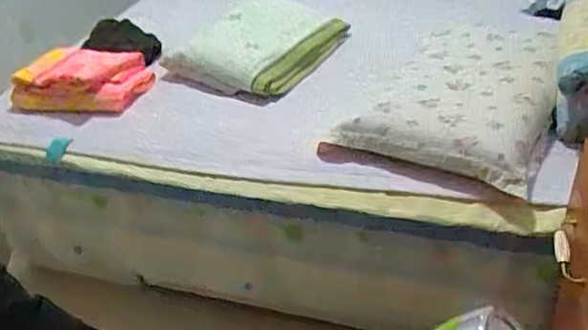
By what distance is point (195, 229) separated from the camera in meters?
1.321

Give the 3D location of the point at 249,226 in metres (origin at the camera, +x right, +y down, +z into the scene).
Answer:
(-0.099, 0.139, 1.260)

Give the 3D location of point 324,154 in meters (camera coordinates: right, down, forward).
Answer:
(0.066, -0.022, 1.213)

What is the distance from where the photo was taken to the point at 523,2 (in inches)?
98.37

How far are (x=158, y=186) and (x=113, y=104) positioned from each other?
0.889ft

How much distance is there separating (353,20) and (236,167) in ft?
2.037

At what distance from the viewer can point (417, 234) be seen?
1.147 meters

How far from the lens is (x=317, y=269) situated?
49.82 inches

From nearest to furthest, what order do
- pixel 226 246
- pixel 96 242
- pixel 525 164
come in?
pixel 525 164
pixel 226 246
pixel 96 242

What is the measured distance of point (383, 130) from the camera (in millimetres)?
1173

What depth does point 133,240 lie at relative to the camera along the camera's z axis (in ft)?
4.656

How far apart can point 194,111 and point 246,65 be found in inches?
7.48

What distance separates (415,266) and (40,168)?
0.935 metres

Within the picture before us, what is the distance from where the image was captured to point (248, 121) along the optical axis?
4.758 ft

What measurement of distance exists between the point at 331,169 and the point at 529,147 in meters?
0.396

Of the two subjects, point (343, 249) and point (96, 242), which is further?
point (96, 242)

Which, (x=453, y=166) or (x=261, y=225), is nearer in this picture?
(x=453, y=166)

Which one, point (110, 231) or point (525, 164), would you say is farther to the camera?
point (110, 231)

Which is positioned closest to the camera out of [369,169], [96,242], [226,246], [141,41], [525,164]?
[525,164]

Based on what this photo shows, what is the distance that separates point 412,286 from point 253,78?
2.291ft

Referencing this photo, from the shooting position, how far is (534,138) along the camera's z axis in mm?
1131

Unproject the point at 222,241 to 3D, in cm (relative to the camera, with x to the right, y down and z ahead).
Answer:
(-16.7, 17.8, 130.7)

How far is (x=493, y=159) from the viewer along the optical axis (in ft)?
3.476
